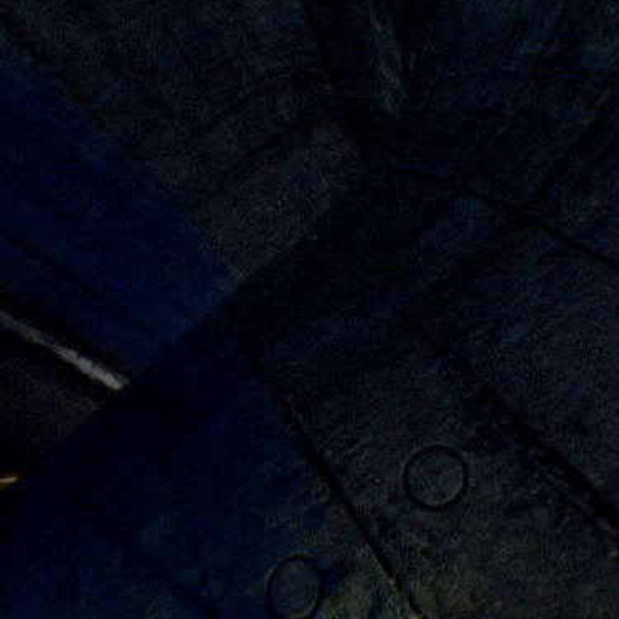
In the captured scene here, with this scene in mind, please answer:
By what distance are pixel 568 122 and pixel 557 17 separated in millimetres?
322

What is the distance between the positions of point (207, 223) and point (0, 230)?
4.90 feet

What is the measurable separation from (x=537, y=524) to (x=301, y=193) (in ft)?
13.0

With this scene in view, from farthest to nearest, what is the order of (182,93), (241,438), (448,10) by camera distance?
(182,93)
(448,10)
(241,438)

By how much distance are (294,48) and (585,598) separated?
3.50 metres

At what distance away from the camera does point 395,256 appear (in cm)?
134

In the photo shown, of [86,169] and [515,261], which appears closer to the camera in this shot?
[515,261]

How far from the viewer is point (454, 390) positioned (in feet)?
3.35

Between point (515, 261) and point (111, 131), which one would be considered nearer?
point (515, 261)

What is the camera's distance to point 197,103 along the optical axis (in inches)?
144

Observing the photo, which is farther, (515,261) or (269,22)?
(269,22)

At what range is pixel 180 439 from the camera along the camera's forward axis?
133cm

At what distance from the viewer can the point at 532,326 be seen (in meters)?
1.02

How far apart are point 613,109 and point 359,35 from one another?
2.35 metres

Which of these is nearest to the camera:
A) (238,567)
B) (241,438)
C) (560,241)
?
(238,567)

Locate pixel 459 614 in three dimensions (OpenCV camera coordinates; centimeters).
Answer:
(23, 47, 80)

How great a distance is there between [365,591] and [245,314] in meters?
0.90

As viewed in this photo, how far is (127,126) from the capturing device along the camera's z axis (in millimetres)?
3467

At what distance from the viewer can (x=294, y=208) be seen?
4.61m

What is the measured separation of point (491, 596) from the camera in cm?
80

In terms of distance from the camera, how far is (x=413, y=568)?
0.87 metres

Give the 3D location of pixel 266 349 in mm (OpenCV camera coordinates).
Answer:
(-116, 106, 1380)

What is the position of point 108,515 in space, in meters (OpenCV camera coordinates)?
(-0.51, 0.52, 1.28)
